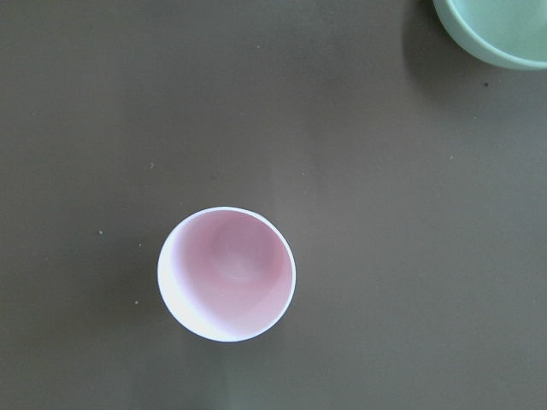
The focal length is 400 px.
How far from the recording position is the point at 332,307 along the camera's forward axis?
0.989 feet

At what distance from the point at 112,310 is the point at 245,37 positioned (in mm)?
232

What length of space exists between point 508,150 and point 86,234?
0.323 m

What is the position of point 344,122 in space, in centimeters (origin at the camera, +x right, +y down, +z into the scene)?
(5.2, -6.0, 29.3)

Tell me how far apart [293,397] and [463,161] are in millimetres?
221

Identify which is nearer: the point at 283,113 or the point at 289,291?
the point at 289,291

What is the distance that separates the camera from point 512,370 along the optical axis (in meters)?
0.299

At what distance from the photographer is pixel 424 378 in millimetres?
302

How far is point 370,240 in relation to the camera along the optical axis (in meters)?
0.297

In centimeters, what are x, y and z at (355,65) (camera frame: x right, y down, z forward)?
(6.0, -10.2, 29.0)

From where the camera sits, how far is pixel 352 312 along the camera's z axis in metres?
0.301

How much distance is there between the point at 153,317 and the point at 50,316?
81 mm

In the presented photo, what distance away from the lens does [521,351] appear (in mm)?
298

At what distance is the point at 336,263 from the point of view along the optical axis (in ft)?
0.982

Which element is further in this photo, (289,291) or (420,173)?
(420,173)

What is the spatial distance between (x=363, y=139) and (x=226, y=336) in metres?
0.169

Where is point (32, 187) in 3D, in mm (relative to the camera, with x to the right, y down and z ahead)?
(-186, -13, 303)

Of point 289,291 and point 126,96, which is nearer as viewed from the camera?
point 289,291

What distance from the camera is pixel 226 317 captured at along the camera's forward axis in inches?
9.72

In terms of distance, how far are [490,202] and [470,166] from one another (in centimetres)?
3.1

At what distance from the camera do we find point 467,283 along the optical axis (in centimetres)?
29.7
